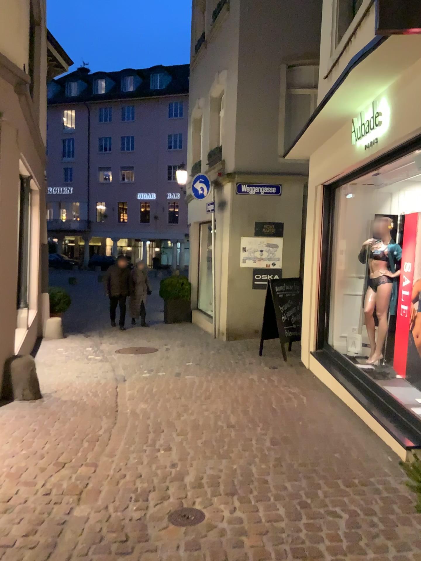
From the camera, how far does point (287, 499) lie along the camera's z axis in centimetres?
275

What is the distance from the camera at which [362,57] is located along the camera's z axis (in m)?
3.11

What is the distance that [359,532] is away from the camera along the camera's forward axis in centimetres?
241

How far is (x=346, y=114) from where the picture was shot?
14.3 feet

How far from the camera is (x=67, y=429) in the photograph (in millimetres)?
3938

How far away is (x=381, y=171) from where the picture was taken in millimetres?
4719

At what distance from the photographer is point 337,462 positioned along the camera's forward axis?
3287mm

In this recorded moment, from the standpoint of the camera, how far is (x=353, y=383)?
16.4 feet

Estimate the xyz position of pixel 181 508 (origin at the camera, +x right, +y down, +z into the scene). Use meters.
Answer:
(-0.16, 1.34, 2.67)

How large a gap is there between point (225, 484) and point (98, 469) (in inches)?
35.1

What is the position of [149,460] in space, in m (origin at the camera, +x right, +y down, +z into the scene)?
(-0.43, 1.34, 3.36)

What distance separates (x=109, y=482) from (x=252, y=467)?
96 cm

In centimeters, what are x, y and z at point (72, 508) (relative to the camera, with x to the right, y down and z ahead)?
(-78, 133, 265)

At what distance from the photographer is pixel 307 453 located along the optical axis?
3457 millimetres
